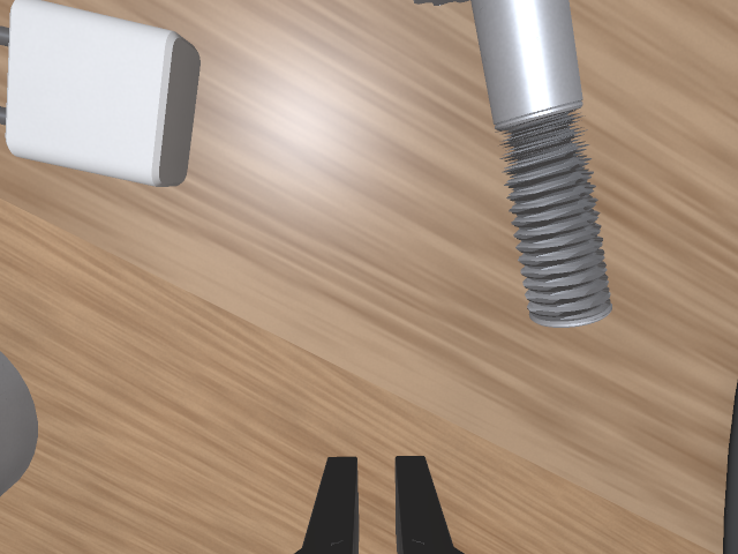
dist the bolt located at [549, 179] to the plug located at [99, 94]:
105 mm
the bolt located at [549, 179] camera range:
101 mm
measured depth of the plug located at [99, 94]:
104 mm
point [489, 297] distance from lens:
137 mm
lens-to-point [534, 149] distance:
100 mm
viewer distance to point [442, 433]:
148 mm
